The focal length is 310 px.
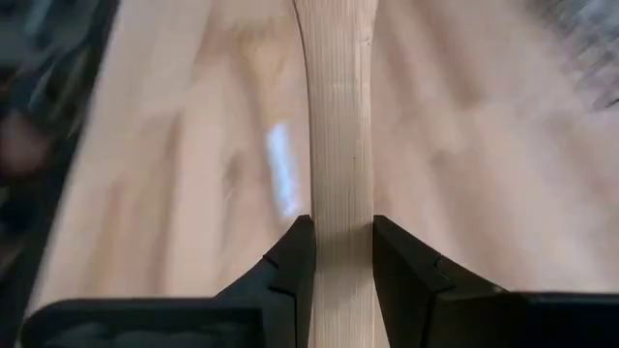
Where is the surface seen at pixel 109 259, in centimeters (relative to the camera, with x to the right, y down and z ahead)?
(-16.1, 6.7, 24.3)

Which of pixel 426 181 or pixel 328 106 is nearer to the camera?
pixel 328 106

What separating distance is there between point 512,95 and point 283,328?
358mm

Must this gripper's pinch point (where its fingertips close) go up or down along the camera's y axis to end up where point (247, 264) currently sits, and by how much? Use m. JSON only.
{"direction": "down", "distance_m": 0.051}

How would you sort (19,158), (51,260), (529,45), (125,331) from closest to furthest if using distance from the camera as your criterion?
(125,331) → (51,260) → (19,158) → (529,45)

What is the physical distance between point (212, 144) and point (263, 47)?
0.14 meters

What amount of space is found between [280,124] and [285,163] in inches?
1.81

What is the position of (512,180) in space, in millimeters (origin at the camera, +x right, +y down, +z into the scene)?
(173, 6, 273)

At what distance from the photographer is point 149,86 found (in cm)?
33.2

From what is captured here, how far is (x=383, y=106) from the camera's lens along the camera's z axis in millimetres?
315

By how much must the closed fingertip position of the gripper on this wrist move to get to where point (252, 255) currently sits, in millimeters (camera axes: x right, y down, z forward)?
(-59, 45, 134)

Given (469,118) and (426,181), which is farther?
(469,118)

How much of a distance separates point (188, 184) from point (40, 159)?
0.479 ft

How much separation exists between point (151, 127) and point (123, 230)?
106 mm

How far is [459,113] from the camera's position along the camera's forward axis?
310 mm

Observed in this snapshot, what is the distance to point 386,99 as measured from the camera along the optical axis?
0.32 metres

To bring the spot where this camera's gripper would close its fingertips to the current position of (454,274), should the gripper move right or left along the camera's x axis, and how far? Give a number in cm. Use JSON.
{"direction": "right", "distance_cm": 1.9}

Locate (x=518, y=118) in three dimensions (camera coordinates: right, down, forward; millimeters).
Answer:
(201, -55, 306)

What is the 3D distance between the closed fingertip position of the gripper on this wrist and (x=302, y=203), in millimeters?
157

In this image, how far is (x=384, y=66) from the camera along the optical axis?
34.3cm

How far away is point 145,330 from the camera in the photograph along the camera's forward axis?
1.39 inches

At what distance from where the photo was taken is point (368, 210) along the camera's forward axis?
0.10m

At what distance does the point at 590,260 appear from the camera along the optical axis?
0.24 m

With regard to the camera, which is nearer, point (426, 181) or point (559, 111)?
point (426, 181)

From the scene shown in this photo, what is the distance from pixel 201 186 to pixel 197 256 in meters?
0.06

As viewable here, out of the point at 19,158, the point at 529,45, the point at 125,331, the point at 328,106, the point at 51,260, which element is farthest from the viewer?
the point at 529,45

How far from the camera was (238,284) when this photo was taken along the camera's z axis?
0.205ft
